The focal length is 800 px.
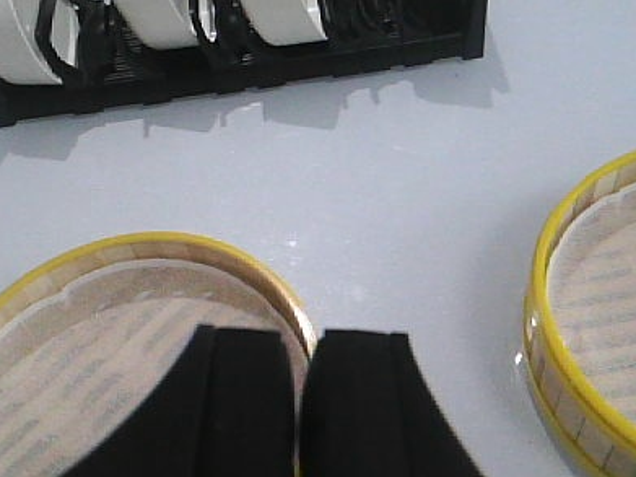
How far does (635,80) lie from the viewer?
23.75 inches

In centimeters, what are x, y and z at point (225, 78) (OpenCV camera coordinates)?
(-7.4, -12.8, 63.2)

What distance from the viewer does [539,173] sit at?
56.2cm

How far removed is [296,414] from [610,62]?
1.906 feet

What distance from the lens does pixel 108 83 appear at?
2.074 feet

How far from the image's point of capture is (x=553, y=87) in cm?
60.9

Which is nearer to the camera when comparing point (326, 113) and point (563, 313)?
point (563, 313)

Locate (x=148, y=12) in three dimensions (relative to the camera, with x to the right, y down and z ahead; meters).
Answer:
(-0.126, -0.168, 0.586)

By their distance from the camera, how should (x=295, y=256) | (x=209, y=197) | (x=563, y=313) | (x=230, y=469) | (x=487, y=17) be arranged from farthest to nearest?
(x=487, y=17), (x=209, y=197), (x=295, y=256), (x=563, y=313), (x=230, y=469)

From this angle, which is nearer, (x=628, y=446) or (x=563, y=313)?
(x=628, y=446)

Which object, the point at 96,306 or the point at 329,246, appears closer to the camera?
the point at 96,306

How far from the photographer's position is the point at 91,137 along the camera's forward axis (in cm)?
63.0

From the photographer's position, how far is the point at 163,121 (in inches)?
24.92

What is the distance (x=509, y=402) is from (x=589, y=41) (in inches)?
12.52

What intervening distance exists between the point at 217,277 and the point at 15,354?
130mm

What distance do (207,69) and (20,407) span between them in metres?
0.29

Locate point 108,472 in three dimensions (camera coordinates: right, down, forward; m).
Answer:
(-0.021, 0.023, 0.079)

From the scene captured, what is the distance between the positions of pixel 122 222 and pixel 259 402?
50.0cm

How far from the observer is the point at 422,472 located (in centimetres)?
8.5

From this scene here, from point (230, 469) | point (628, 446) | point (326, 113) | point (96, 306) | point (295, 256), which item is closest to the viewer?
point (230, 469)

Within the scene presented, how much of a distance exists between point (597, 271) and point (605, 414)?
113 millimetres

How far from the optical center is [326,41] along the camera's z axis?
621 millimetres

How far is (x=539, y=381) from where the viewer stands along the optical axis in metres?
0.45
